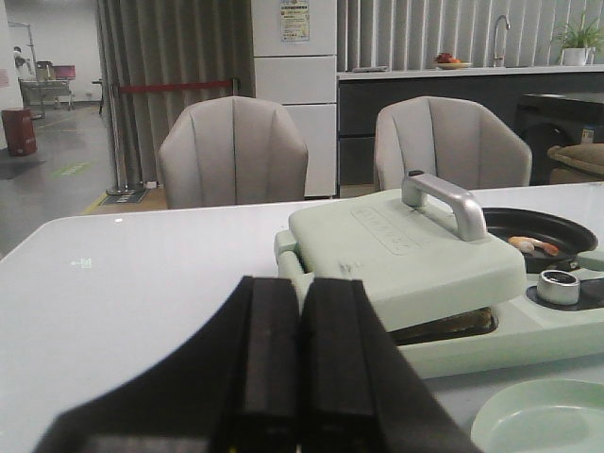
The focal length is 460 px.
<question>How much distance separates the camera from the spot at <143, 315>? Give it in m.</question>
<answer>0.533 metres</answer>
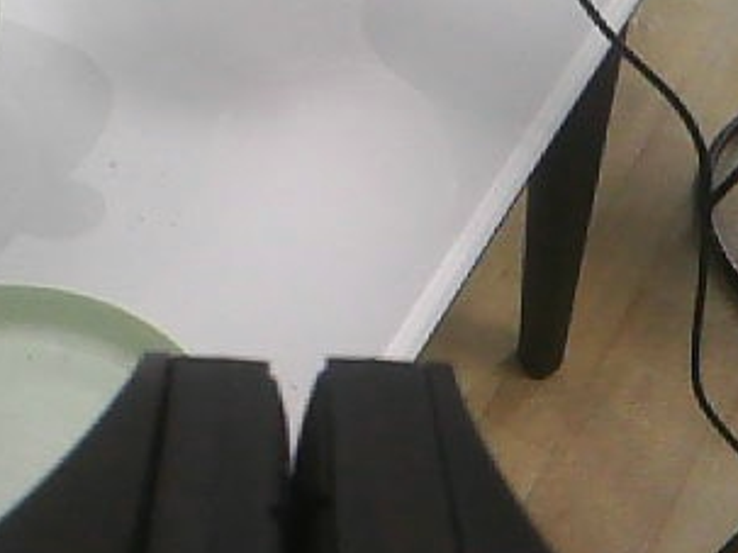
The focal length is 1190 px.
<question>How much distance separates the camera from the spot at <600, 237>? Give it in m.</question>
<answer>1.517 metres</answer>
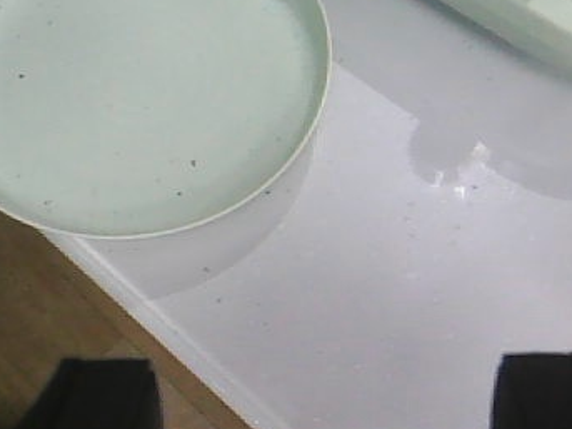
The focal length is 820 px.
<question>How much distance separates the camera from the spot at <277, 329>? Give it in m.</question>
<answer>0.353 metres</answer>
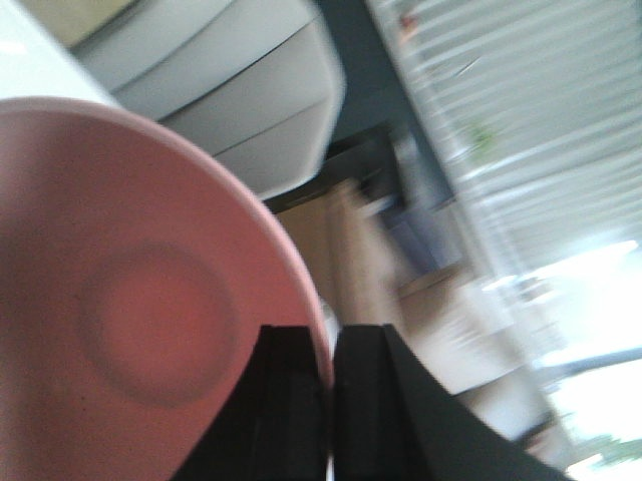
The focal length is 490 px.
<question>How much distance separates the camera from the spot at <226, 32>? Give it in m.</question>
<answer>0.963 metres</answer>
